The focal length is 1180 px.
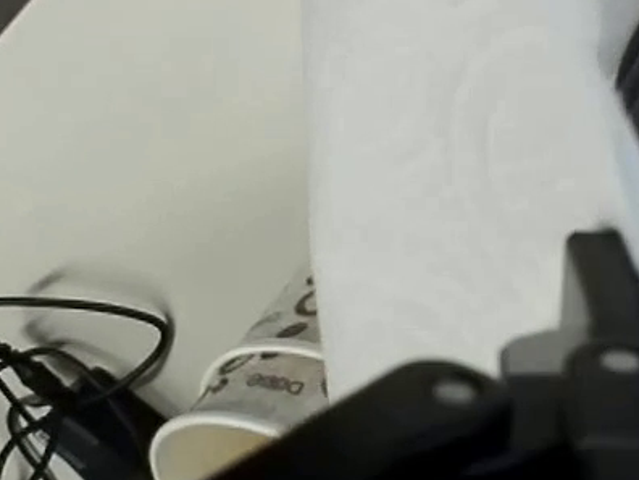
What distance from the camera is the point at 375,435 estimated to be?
0.373 ft

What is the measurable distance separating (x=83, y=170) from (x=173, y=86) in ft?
0.264

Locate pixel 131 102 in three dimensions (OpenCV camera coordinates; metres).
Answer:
(-0.072, -0.053, 0.462)

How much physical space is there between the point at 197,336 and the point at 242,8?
200 millimetres

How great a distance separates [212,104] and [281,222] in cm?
5.8

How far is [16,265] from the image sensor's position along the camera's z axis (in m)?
0.583

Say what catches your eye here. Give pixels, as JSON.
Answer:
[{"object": "attached paper towel", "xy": [452, 84]}]

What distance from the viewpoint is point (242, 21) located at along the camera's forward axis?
40.6 cm

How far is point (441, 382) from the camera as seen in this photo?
4.87 inches

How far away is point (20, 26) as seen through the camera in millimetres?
460

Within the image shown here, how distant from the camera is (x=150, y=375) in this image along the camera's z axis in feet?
1.969

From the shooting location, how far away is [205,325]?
1.798 ft

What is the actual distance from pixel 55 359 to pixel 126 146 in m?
0.178

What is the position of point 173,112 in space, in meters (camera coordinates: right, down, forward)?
(-0.055, -0.049, 0.455)

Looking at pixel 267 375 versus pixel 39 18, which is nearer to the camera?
pixel 267 375

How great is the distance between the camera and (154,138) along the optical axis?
47.2 cm
